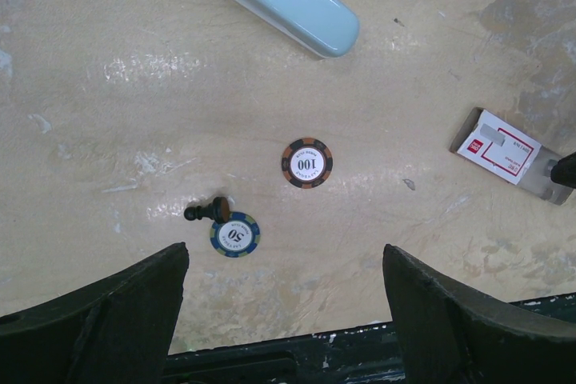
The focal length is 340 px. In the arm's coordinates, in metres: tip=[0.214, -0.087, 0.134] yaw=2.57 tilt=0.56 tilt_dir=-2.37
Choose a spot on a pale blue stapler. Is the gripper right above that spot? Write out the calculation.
Pale blue stapler: at (318, 22)
Going straight down, the gripper lands at: (269, 178)
Offset right in the image ≈ 0.029 m
Offset up in the image ≈ 0.104 m
Image right, in the arm's axes = (cos(yaw), sin(yaw)) = (cos(2.57), sin(2.57)) = (-0.841, 0.541)
Image up, in the arm's axes = (-sin(yaw), cos(yaw)) = (-0.541, -0.841)
Move = offset right * image right + offset up * image up = 0.029 * (-0.841, 0.541) + 0.104 * (-0.541, -0.841) = (-0.081, -0.072) m
New position = tip + move = (0.214, -0.087) + (-0.081, -0.072) = (0.133, -0.159) m
Length of the move = sqrt((-0.081)^2 + (-0.072)^2) = 0.108 m
Lined up (within 0.02 m)? 0.108 >= 0.02, so no
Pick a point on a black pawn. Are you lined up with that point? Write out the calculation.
Black pawn: at (217, 211)
Going straight down, the gripper lands at: (269, 178)
Offset right in the image ≈ -0.039 m
Offset up in the image ≈ -0.020 m
Image right, in the arm's axes = (cos(yaw), sin(yaw)) = (cos(2.57), sin(2.57)) = (-0.841, 0.541)
Image up, in the arm's axes = (-sin(yaw), cos(yaw)) = (-0.541, -0.841)
Move = offset right * image right + offset up * image up = -0.039 * (-0.841, 0.541) + (-0.020) * (-0.541, -0.841) = (0.044, -0.004) m
New position = tip + move = (0.214, -0.087) + (0.044, -0.004) = (0.258, -0.091) m
Length of the move = sqrt(0.044^2 + (-0.004)^2) = 0.044 m
Lined up (within 0.02 m)? 0.044 >= 0.02, so no
